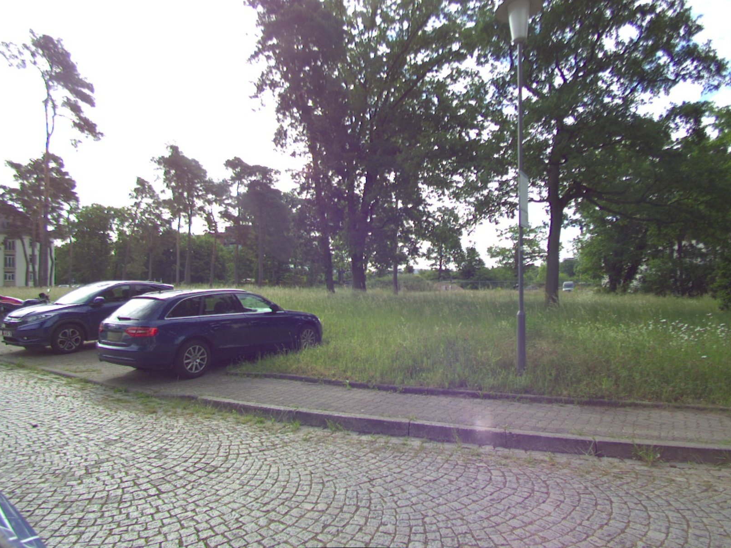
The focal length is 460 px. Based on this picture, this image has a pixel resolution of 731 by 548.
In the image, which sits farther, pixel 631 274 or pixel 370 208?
pixel 631 274

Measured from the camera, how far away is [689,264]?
36.8 m

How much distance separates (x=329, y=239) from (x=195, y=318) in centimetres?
2282

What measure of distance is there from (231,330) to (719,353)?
25.0 ft

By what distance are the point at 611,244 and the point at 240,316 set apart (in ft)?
142

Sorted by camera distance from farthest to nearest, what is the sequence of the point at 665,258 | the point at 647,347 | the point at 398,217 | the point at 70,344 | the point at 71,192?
1. the point at 71,192
2. the point at 665,258
3. the point at 398,217
4. the point at 70,344
5. the point at 647,347

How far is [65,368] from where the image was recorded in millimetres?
8393

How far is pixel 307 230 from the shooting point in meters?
28.5

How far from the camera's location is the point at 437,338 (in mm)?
7855

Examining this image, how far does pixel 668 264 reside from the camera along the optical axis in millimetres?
37237

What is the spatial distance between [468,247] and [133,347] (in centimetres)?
1742

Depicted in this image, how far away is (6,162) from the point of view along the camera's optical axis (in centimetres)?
7280

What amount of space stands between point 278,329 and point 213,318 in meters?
1.51

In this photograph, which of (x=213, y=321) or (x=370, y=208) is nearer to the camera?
(x=213, y=321)

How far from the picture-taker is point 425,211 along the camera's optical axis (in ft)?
107

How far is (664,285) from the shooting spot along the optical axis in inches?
1547

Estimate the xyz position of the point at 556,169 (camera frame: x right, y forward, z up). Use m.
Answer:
(8.86, 21.41, 4.71)

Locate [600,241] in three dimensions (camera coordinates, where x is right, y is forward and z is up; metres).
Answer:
(22.55, 44.45, 3.05)

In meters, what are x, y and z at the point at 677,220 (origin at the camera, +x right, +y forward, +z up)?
(15.84, 23.62, 2.65)

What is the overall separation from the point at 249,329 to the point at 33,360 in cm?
489

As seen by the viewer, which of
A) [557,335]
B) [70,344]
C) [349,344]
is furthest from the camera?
[70,344]

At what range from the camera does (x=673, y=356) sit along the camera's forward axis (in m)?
6.43

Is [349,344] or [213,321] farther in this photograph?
[349,344]
